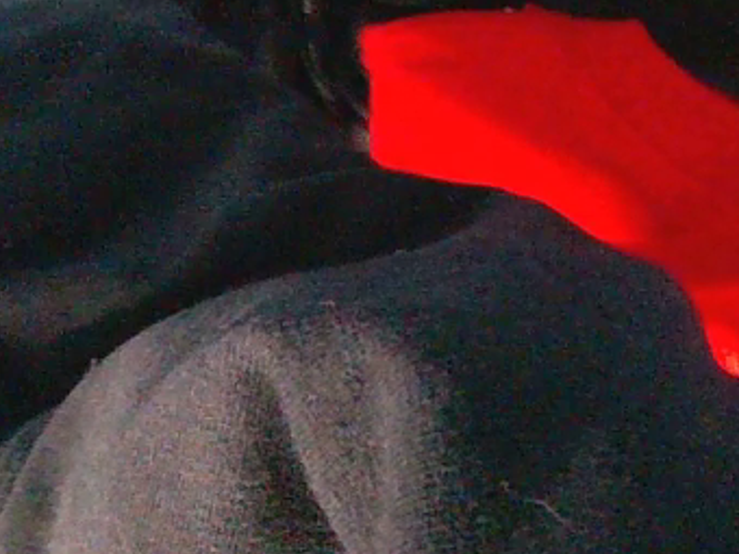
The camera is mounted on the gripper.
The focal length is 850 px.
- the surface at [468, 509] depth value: 0.078 m
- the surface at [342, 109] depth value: 0.358 m
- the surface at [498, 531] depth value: 0.078 m
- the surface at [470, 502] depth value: 0.079 m
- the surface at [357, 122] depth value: 0.364 m
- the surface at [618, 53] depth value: 0.262 m
